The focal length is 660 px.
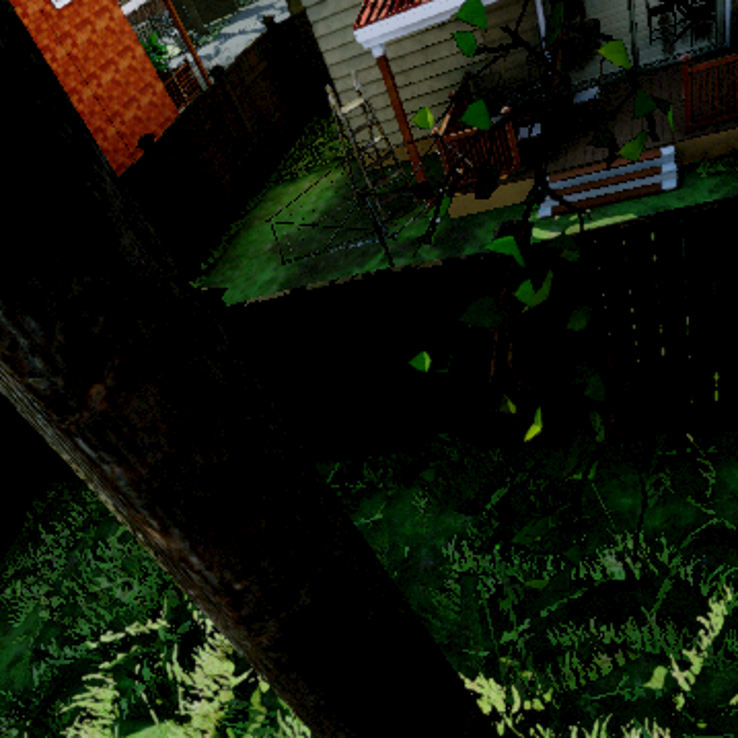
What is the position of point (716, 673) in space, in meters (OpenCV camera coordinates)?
(2.68, 2.34, 4.64)

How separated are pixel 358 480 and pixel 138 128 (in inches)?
658

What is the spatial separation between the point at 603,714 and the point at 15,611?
7428 millimetres

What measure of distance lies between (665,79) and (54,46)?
48.8 ft

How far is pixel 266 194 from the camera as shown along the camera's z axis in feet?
54.6

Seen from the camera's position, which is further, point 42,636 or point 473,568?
point 42,636

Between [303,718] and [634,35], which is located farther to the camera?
[634,35]

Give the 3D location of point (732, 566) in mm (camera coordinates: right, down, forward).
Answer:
(3078, 1676, 5237)

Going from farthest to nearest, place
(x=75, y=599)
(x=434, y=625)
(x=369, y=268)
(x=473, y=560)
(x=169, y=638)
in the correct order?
1. (x=369, y=268)
2. (x=75, y=599)
3. (x=169, y=638)
4. (x=473, y=560)
5. (x=434, y=625)

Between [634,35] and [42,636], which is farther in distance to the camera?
[634,35]

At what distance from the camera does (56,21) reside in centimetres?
1887

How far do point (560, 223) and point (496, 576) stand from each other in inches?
250

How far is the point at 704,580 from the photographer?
16.8ft

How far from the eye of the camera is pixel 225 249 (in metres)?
14.9

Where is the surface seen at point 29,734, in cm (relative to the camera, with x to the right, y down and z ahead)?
(-366, 396, 664)

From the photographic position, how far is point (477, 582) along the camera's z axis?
6110mm

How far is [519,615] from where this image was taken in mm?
5678

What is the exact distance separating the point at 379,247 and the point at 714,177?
534cm

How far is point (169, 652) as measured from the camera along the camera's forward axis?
6.63 metres

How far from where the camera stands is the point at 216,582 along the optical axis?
7.99 feet

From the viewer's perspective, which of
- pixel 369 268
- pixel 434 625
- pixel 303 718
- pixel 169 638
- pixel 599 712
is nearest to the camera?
pixel 303 718

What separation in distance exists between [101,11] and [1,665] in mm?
18522

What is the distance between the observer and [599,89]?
1116 centimetres
